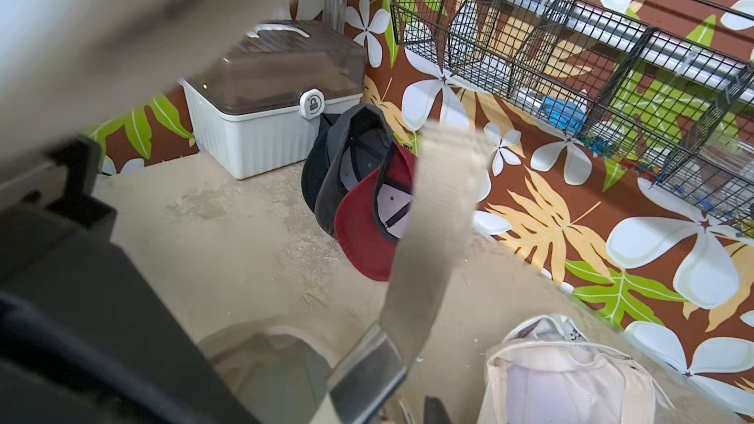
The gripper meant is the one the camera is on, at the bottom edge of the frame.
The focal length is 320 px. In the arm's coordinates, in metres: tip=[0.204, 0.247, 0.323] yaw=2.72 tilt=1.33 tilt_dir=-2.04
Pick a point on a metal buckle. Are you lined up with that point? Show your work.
Metal buckle: pixel (367, 387)
Spot straight below the gripper: (394, 420)
Error right in the image ≈ -0.011 m
Error up in the image ≈ -0.002 m
Image right, in the arm's axes = (cos(yaw), sin(yaw)) = (cos(2.72), sin(2.72)) = (-0.912, 0.409)
Image up, in the arm's axes = (-sin(yaw), cos(yaw)) = (-0.409, -0.912)
Move = error right × image right + error up × image up = -0.011 × (-0.912, 0.409) + (-0.002) × (-0.409, -0.912) = (0.011, -0.003) m
Goal = tip + move = (0.204, 0.247) + (0.011, -0.003) = (0.215, 0.244) m
Length of the move = √(0.011² + (-0.003)²) = 0.011 m
Lined up (within 0.02 m)? 0.011 < 0.02, so yes
